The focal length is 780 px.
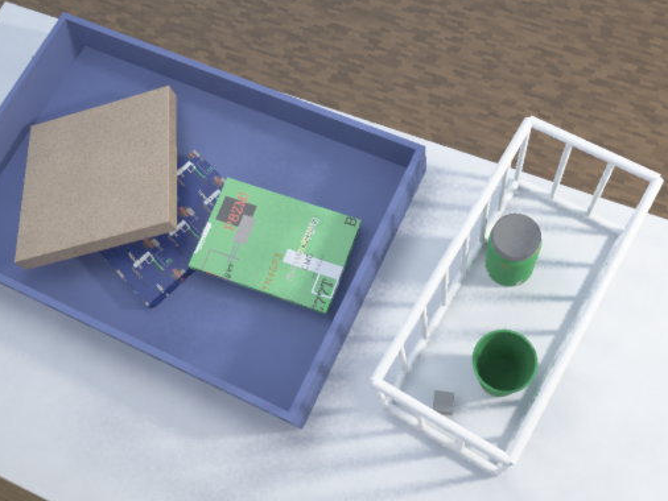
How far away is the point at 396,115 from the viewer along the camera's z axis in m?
2.065

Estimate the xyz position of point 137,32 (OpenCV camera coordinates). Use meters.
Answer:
(-0.564, -0.629, 2.260)

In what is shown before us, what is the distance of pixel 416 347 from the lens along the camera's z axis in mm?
1022

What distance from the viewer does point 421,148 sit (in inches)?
41.22

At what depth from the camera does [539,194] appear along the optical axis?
3.516 ft

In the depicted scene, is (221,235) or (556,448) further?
(221,235)

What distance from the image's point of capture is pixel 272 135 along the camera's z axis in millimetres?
1165

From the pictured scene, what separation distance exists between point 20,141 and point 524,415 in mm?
843

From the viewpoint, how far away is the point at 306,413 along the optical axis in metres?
1.006

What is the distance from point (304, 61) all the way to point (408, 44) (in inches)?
11.43

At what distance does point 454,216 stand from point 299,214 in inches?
8.52

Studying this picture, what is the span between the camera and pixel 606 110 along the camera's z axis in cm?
199.3

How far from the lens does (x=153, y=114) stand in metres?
1.132

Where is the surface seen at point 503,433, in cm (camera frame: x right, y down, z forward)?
(21.3, 22.9, 98.5)

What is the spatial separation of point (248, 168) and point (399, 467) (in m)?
0.473

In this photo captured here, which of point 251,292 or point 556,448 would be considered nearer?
point 556,448
